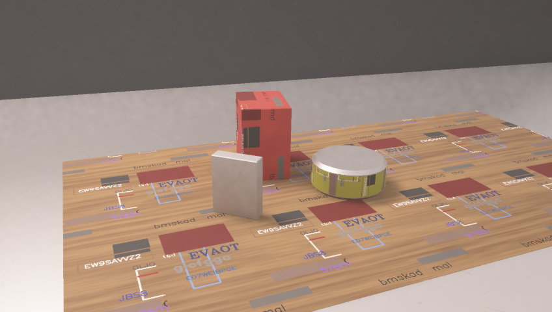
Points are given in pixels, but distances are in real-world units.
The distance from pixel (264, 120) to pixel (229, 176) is 0.096 m.
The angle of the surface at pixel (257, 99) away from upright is 90 deg.
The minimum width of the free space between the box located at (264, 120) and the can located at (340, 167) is 0.025 m.
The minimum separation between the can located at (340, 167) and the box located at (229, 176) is 0.078 m.
